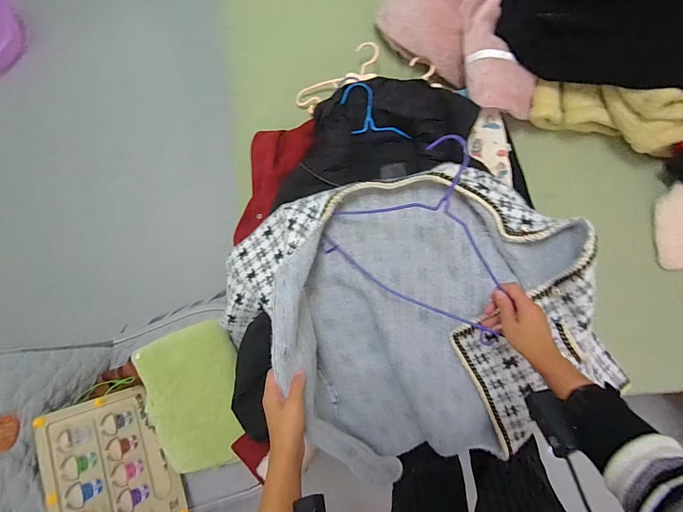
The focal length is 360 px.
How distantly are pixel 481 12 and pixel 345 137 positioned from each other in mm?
346

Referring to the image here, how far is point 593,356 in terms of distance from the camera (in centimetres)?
71.0

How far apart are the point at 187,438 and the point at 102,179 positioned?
178.3 centimetres

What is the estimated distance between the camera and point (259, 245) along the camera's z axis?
68.7 cm

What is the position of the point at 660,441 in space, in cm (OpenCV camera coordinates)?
(31.9, 18.6, 35.8)

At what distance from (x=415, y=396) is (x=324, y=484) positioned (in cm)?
76.3

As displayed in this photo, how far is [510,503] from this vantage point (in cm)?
63.9

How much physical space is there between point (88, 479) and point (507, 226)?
0.89 meters

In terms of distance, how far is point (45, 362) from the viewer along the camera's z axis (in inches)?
27.05

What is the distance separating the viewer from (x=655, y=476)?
328 millimetres

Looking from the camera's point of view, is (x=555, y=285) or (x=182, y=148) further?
(x=182, y=148)

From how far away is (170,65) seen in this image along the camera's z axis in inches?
80.12

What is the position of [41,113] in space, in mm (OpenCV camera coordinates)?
(-1422, -674, 1689)

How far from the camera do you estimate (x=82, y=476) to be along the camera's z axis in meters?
0.66

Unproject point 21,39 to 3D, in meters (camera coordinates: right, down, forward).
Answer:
(-1.236, -0.836, 1.378)

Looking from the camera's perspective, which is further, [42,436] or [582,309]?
[42,436]

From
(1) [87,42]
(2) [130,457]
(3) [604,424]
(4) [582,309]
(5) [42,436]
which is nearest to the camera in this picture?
(3) [604,424]

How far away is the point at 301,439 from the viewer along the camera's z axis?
0.46 m

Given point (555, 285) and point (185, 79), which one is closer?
point (555, 285)

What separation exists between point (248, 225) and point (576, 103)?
0.71m

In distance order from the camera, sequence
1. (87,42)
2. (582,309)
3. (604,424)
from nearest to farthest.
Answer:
(604,424), (582,309), (87,42)

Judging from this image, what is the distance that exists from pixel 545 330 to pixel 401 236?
281 mm

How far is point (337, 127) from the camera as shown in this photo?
2.255 ft
